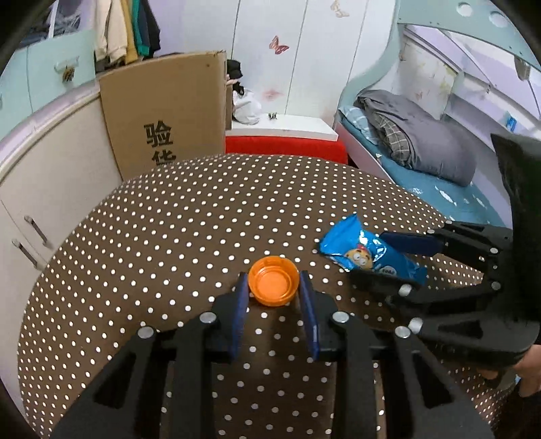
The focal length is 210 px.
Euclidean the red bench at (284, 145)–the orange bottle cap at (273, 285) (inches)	43.5
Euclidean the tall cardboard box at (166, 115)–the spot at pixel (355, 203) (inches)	26.1
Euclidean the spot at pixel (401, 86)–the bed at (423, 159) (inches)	32.0
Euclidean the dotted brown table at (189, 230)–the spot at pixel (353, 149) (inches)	50.4
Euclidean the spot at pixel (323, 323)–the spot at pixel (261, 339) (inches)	2.1
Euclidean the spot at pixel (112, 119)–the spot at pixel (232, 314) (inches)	31.8
